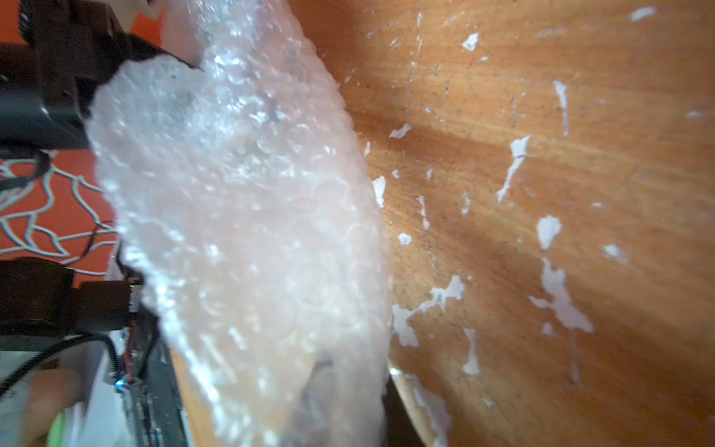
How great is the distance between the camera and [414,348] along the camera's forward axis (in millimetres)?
105

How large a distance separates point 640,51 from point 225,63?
14.5cm

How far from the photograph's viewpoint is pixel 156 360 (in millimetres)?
283

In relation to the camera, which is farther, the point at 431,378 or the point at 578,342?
the point at 431,378

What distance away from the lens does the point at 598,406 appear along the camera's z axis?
0.070 m

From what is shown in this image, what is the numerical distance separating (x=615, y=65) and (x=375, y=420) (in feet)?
0.399

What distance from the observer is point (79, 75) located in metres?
0.128

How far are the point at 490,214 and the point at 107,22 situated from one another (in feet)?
0.763

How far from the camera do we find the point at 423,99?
0.121 metres

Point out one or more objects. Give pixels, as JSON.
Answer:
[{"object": "bubble wrap", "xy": [240, 193]}]

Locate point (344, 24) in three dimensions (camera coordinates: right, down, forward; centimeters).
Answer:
(-0.4, -12.2, 16.8)

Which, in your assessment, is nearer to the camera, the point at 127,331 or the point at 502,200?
the point at 502,200

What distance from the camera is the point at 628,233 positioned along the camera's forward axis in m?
0.072

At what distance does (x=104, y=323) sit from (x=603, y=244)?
0.474 metres

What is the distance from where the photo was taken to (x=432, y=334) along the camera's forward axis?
10.1cm

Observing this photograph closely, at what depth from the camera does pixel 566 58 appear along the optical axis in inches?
3.43

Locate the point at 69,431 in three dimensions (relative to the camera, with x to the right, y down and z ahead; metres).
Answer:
(-0.522, 0.366, 0.464)
